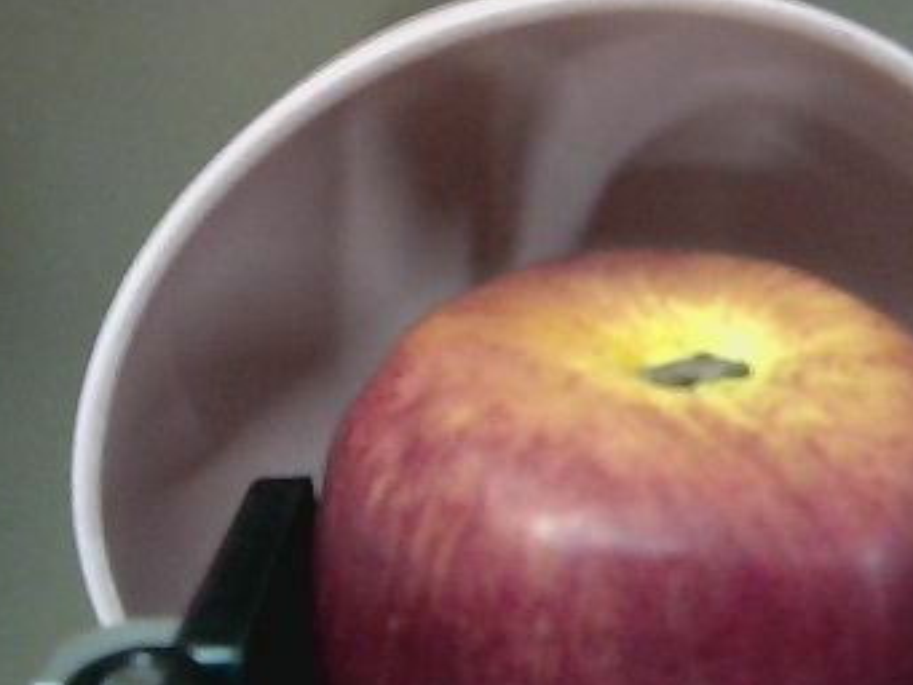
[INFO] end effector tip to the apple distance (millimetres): 48
